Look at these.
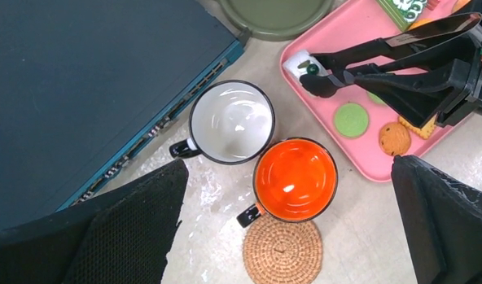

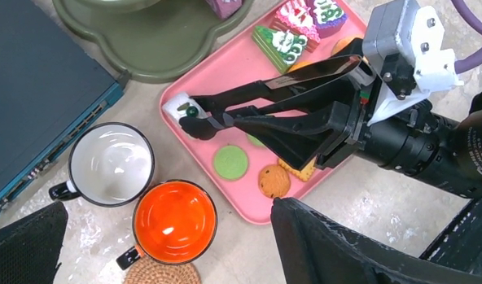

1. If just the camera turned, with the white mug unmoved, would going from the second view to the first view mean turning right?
no
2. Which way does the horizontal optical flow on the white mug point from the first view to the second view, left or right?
left
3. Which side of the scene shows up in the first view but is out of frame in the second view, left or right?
left
